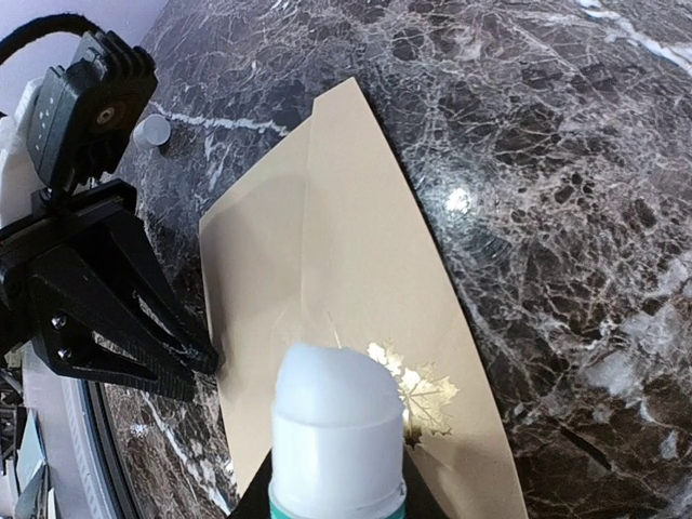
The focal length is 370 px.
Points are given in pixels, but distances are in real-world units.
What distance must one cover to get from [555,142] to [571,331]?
51 mm

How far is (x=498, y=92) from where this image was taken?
0.100 metres

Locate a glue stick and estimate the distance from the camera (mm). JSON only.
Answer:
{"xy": [337, 433], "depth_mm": 56}

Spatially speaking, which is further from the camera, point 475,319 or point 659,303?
point 475,319

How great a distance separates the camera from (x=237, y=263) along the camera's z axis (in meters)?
0.157

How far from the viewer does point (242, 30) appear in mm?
223

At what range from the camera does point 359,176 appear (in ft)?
0.411

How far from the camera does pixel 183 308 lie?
0.143 meters

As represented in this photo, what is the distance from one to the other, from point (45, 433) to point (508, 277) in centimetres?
60.8

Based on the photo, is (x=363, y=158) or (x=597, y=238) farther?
(x=363, y=158)

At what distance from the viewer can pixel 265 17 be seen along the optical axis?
0.208 metres

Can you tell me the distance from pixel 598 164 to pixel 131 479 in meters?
0.140

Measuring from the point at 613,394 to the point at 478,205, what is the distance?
0.062 metres

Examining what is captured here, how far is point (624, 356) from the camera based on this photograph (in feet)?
0.219

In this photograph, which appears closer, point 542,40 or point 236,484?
point 542,40

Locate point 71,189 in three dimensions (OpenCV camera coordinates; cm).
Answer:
(-9.6, -2.6, 10.9)

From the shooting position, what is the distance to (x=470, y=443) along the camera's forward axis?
8.3cm

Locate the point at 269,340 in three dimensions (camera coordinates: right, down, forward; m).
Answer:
(-0.025, 0.030, 0.135)
